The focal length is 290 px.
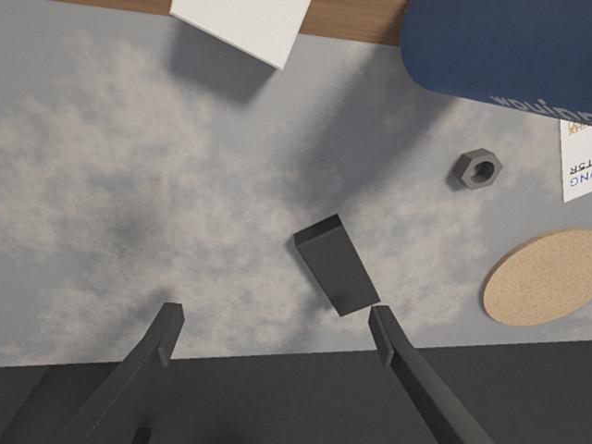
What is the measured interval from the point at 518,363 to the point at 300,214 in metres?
2.012

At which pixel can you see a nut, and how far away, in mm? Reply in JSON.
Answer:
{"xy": [483, 174], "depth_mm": 174}

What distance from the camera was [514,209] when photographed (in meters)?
0.193

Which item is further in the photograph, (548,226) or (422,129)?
(548,226)

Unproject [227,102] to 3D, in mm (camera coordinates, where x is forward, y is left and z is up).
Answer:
(146, 36, 61)

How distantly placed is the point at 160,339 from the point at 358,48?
165 millimetres

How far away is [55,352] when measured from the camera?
228 millimetres

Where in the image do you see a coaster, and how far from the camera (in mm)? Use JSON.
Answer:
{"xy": [548, 276], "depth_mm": 220}

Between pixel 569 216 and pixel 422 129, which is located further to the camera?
pixel 569 216

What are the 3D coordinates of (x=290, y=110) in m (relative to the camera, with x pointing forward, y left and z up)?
(0.151, 0.004, 0.058)

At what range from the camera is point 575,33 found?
0.060 metres

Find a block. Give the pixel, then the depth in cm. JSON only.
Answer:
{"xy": [337, 265], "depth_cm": 18.3}

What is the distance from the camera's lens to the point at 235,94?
14.4cm

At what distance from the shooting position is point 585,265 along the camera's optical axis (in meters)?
0.217

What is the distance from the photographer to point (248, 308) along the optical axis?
21.9cm

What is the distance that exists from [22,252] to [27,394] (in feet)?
6.723

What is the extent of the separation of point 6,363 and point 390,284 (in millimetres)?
325

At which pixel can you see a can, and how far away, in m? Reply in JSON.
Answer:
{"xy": [548, 58], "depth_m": 0.068}

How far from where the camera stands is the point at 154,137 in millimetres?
151

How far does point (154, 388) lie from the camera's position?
5.013 ft

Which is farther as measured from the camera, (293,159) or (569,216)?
(569,216)
